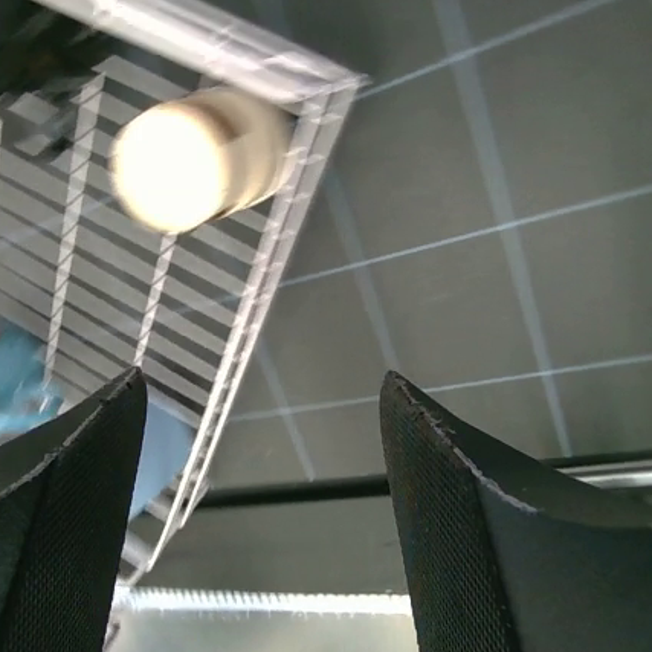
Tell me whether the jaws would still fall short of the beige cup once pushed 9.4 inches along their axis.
No.
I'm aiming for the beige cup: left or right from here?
Left, as far as I can tell.
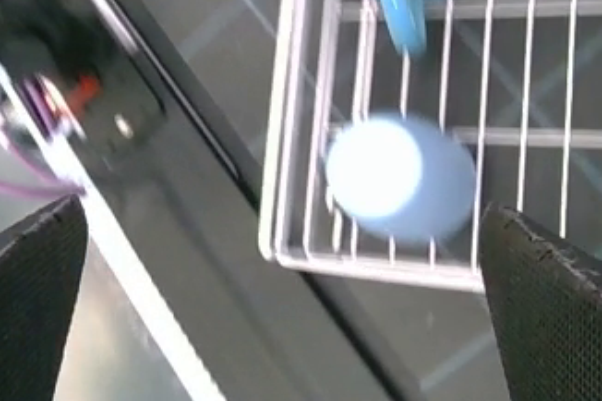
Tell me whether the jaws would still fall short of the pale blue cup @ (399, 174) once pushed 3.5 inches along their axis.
Yes.
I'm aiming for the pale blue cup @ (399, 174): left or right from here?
Right, as far as I can tell.
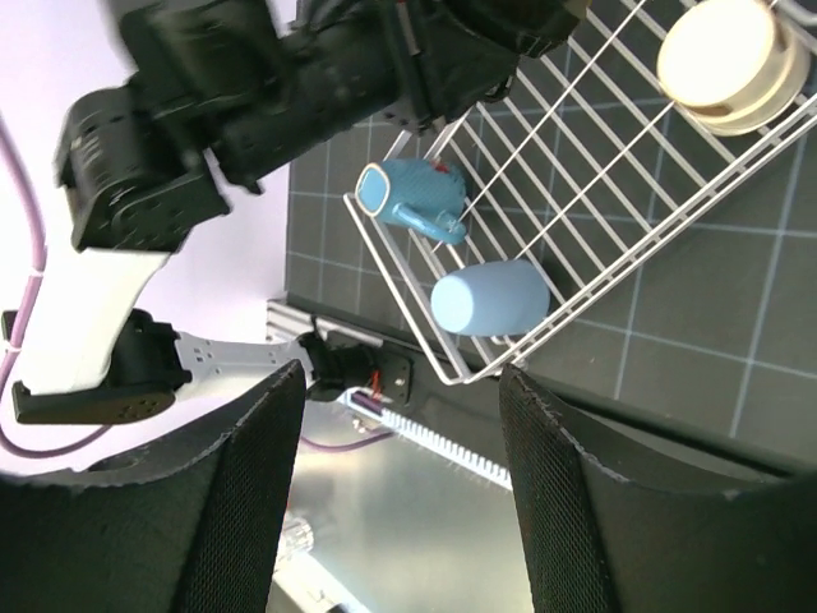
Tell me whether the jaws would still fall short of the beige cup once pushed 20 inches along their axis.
No.
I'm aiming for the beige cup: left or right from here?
Right, as far as I can tell.
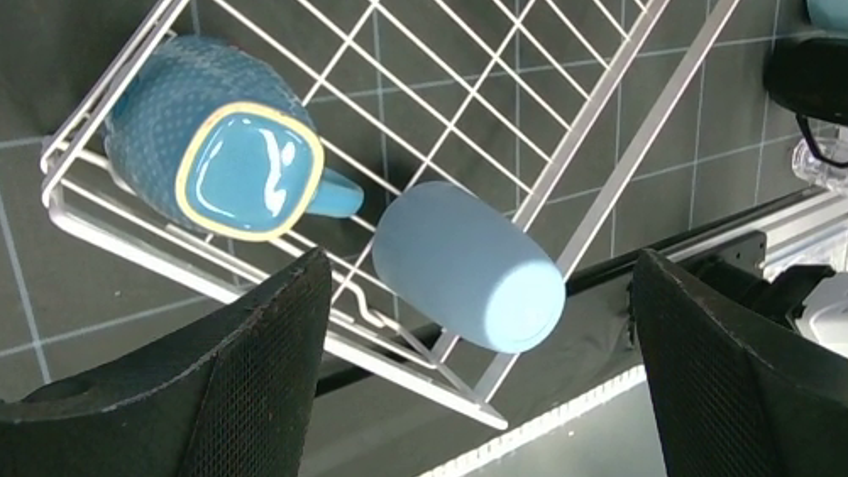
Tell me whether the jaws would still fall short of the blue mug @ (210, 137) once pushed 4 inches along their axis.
No.
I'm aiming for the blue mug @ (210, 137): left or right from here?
Left, as far as I can tell.
